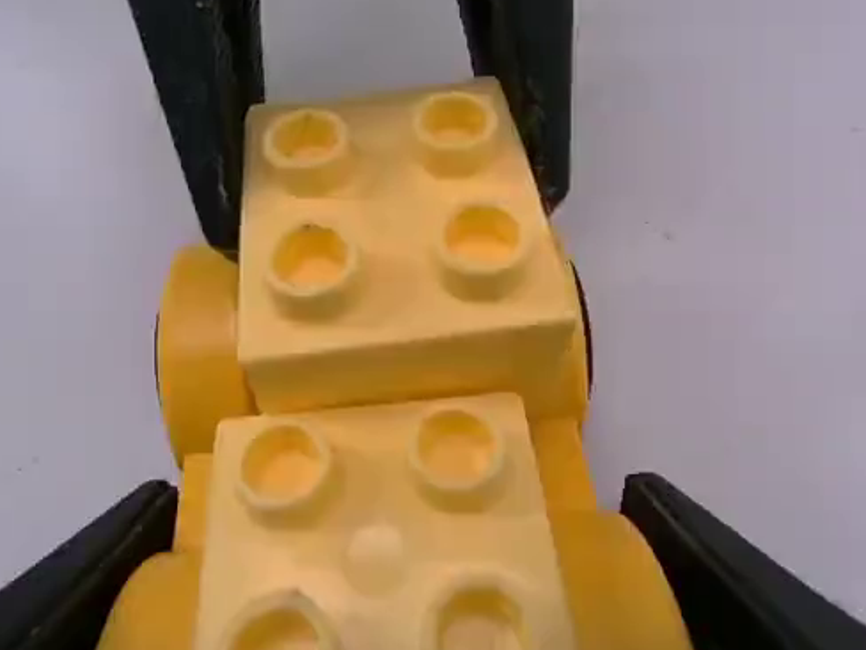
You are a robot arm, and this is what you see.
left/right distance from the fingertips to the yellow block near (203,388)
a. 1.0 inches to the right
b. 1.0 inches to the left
b
